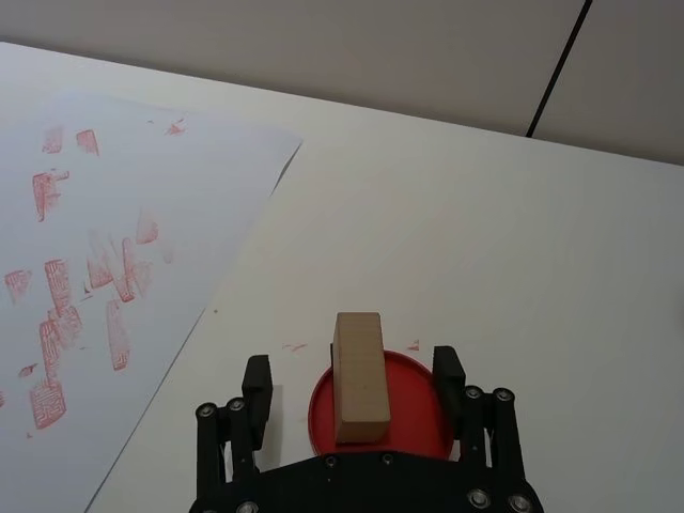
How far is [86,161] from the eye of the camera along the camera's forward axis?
0.986 feet

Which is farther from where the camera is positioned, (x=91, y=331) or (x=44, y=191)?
(x=44, y=191)

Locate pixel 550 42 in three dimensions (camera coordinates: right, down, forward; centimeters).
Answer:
(16.4, -17.0, 33.0)

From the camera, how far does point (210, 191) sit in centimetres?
29.5

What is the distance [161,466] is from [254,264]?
0.400 ft

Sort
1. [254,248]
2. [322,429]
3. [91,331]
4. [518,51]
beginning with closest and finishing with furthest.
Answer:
[322,429]
[91,331]
[254,248]
[518,51]

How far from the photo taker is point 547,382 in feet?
0.78

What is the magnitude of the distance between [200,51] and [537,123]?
0.32 meters

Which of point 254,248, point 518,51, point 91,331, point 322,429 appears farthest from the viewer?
point 518,51

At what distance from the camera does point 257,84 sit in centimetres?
40.7

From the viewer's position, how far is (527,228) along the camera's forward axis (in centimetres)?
30.1

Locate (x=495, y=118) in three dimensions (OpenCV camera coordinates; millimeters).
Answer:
(137, -125, 378)

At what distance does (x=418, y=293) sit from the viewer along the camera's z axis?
10.41 inches

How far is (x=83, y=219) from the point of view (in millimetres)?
272

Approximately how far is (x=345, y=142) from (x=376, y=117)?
0.143 ft

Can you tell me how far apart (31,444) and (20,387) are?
3.1 cm

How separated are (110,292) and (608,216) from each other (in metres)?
0.35

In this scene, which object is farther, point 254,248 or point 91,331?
point 254,248

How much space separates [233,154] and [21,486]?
0.23 metres

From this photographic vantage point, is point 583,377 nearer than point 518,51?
Yes

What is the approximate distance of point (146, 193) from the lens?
28.8cm

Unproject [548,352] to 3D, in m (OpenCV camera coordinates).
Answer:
(0.121, 0.057, 0.247)

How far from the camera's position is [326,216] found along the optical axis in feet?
0.96
